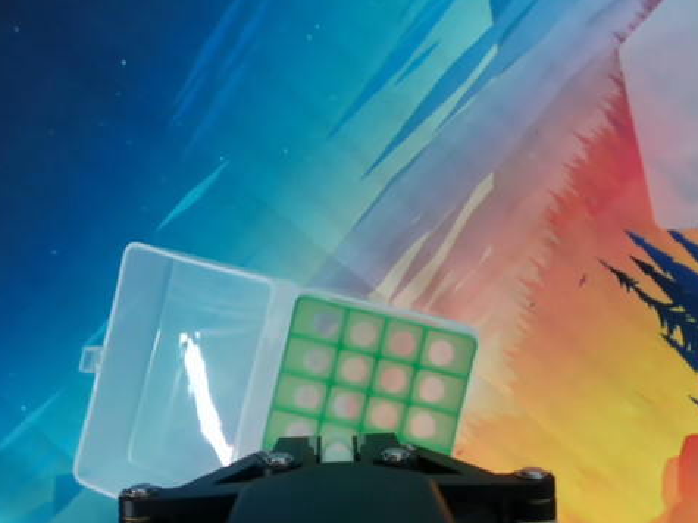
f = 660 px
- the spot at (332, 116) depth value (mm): 431
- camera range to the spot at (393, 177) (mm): 431
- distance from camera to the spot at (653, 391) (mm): 427
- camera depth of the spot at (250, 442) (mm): 429
